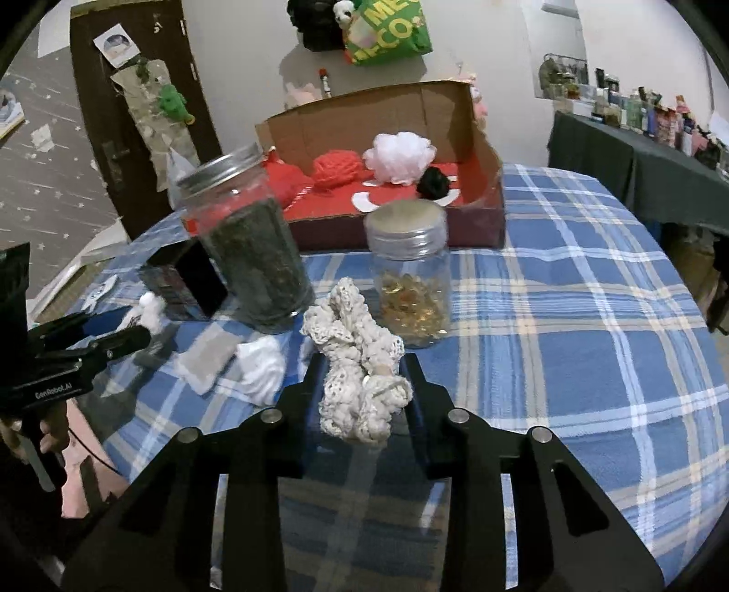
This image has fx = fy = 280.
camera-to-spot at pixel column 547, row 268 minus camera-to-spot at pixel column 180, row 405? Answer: Approximately 2.5 cm
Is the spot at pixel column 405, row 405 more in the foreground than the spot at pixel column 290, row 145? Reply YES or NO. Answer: YES
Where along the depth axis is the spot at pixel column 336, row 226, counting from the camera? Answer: Approximately 23.6 cm
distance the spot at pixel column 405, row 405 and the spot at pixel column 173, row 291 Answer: Approximately 22.1 cm
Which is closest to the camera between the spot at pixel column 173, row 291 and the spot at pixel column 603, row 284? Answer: The spot at pixel column 603, row 284
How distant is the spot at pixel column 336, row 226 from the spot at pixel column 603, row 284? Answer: Approximately 22.7 cm
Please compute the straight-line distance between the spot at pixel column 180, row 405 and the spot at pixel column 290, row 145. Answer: Approximately 45.5 cm
